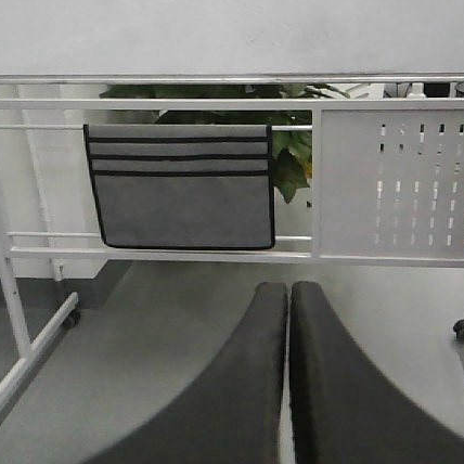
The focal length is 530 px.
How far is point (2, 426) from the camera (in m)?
1.315
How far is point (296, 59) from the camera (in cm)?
105.6
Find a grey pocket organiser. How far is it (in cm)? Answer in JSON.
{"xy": [177, 188], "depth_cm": 116.9}
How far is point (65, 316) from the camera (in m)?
1.616
